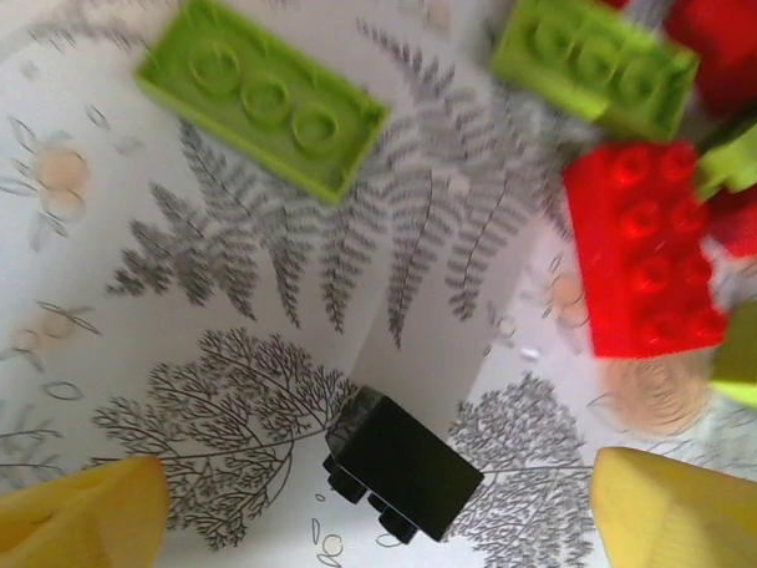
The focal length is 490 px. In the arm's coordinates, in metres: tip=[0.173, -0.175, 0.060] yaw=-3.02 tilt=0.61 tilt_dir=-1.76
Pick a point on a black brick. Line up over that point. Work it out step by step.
Black brick: at (402, 463)
Spot straight below the gripper: (360, 458)
Gap right in the picture ~ 0.010 m
Gap up in the picture ~ -0.001 m
Picture right, in the arm's axes = (cos(yaw), sin(yaw)) = (cos(-3.02), sin(-3.02)) = (-0.993, -0.121)
Picture up, in the arm's axes = (-sin(yaw), cos(yaw)) = (0.121, -0.993)
Move = gap right * picture right + gap up * picture up = 0.010 * (-0.993, -0.121) + (-0.001) * (0.121, -0.993) = (-0.010, 0.000) m
New position = tip + move = (0.173, -0.175) + (-0.010, 0.000) = (0.163, -0.175) m
Length of the move = sqrt((-0.010)**2 + 0.000**2) = 0.010 m
Lined up to begin with (within 0.02 m)? 0.010 < 0.02, so yes
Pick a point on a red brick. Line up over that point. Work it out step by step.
Red brick: at (645, 249)
Spot straight below the gripper: (360, 458)
Gap right in the picture ~ 0.085 m
Gap up in the picture ~ 0.054 m
Picture right, in the arm's axes = (cos(yaw), sin(yaw)) = (cos(-3.02), sin(-3.02)) = (-0.993, -0.121)
Picture up, in the arm's axes = (-sin(yaw), cos(yaw)) = (0.121, -0.993)
Move = gap right * picture right + gap up * picture up = 0.085 * (-0.993, -0.121) + 0.054 * (0.121, -0.993) = (-0.078, -0.064) m
New position = tip + move = (0.173, -0.175) + (-0.078, -0.064) = (0.095, -0.239) m
Length of the move = sqrt((-0.078)**2 + (-0.064)**2) = 0.101 m
Lined up to begin with (within 0.02 m)? 0.101 >= 0.02, so no
